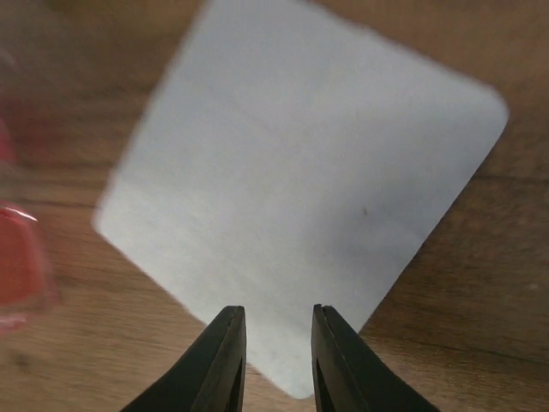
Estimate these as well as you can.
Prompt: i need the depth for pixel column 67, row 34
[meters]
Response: 0.180m

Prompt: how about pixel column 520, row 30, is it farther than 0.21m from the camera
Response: no

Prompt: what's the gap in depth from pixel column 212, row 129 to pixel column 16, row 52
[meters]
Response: 0.040m

